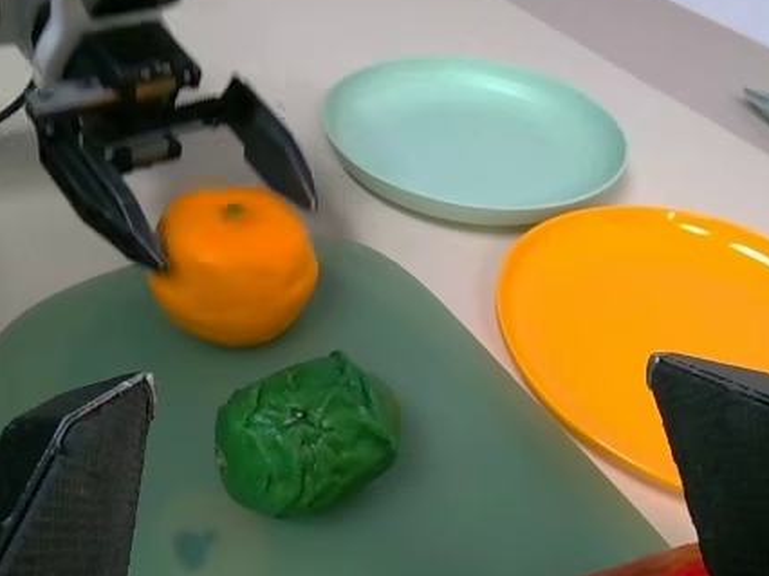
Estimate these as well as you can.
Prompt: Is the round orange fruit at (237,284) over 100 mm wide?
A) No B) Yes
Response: A)

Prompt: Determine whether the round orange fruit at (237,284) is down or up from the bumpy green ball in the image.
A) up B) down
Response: A)

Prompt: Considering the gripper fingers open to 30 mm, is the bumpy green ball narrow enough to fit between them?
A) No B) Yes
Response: A)

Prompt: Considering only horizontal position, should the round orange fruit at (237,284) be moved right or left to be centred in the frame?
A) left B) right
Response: B)

